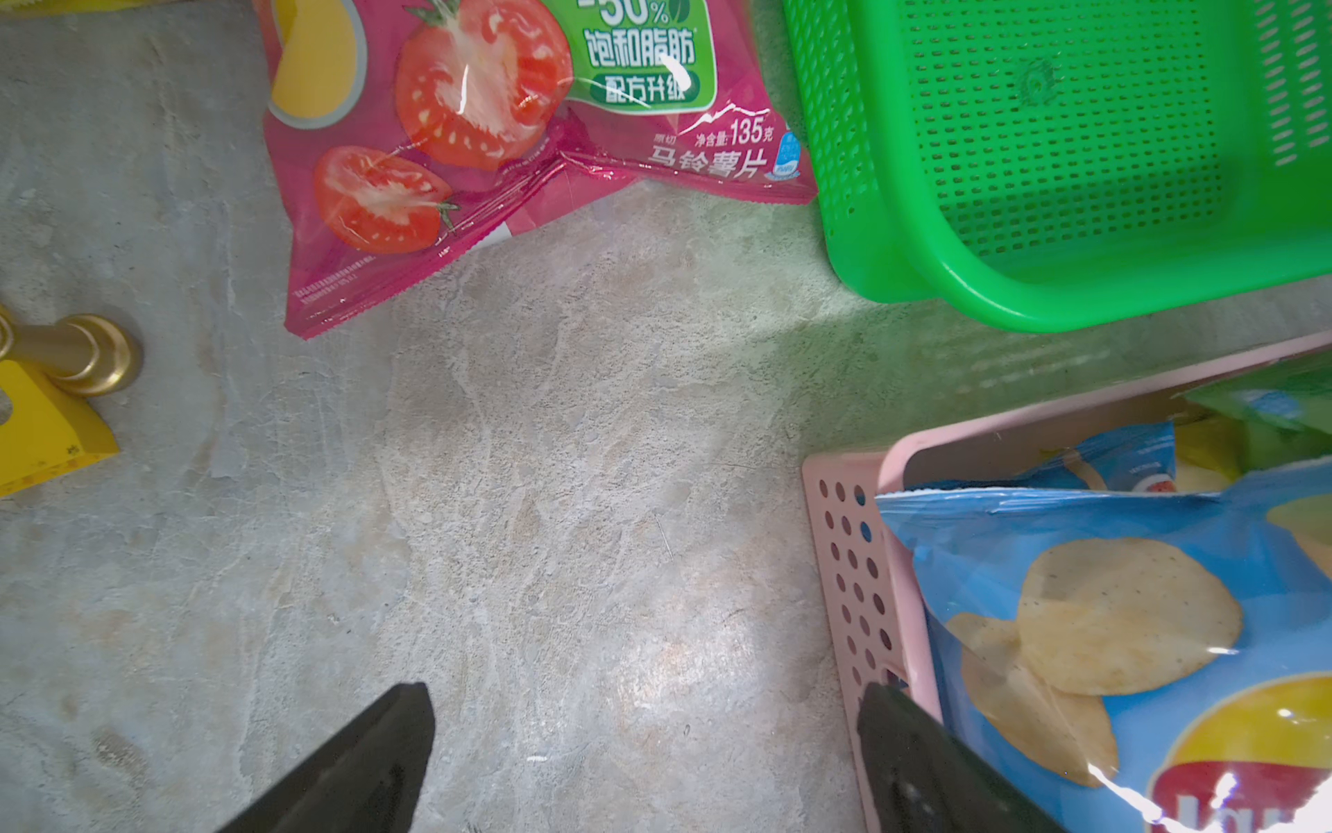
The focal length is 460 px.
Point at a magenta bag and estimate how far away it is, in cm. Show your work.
Position in the image: (455, 119)
Opposite edges: (274, 169), (777, 113)
Apparent span = sqrt((777 - 274)^2 + (169 - 113)^2) = 506 px
True span ≈ 16.5 cm
Depth = focal length * true span / apparent span = 460 * 16.5 / 506 = 15.0 cm
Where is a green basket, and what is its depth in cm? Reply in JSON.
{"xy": [1075, 160], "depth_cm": 28.3}
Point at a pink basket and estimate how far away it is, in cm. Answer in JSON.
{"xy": [857, 475], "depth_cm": 18.7}
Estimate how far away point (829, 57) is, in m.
0.213
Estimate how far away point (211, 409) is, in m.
0.200
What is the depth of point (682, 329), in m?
0.237
